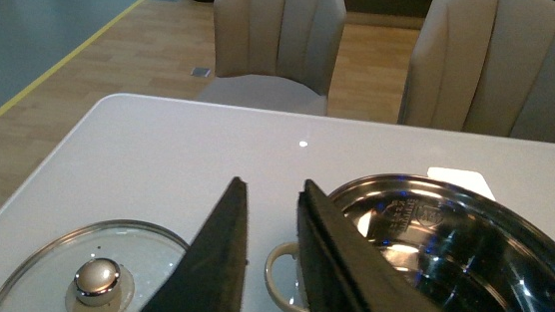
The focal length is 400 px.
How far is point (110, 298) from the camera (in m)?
0.392
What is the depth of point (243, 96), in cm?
146.0
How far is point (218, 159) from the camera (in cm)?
68.5
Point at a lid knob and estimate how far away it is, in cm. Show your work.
Location: (97, 278)
Edges: (97, 258), (97, 306)
Size in pixels = 306 − 258 = 48 px
Real size ≈ 4.5 cm
Distance from the camera = focal length × real size ÷ size in pixels = 400 × 4.5 ÷ 48 = 37.5 cm
